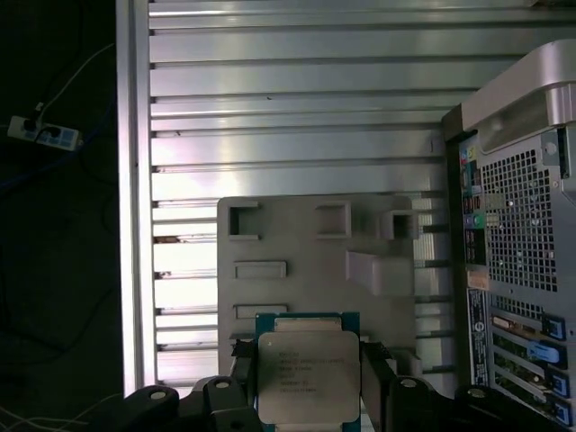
Seen from the camera, which is farther off, the point at [138, 418] or the point at [46, 166]?
the point at [46, 166]
Seen from the camera, which is farther off, the point at [244, 49] or the point at [9, 186]?
the point at [9, 186]
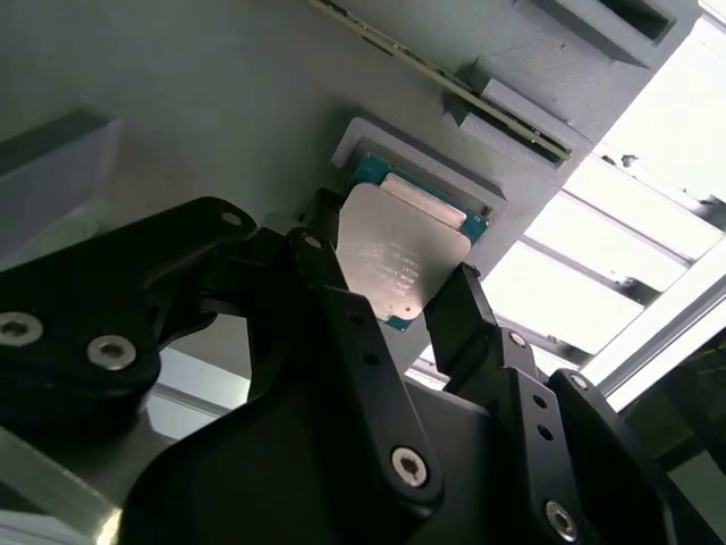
Seen from the camera, which is farther off, the point at [492, 291] or the point at [383, 225]?
the point at [492, 291]
Seen from the camera, which is farther off, the point at [101, 102] or the point at [329, 299]?
the point at [101, 102]
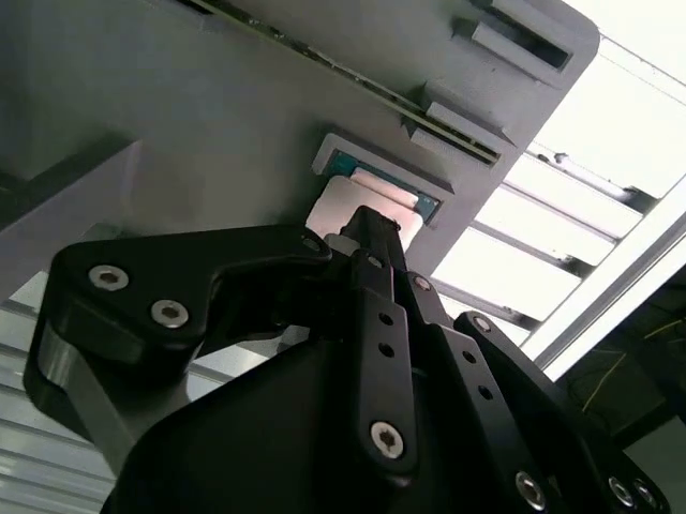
Seen from the camera, which is farther off, the point at [191, 269] or the point at [298, 123]?
the point at [298, 123]
Seen from the camera, which is farther off, the point at [16, 377] or the point at [257, 393]?
the point at [16, 377]
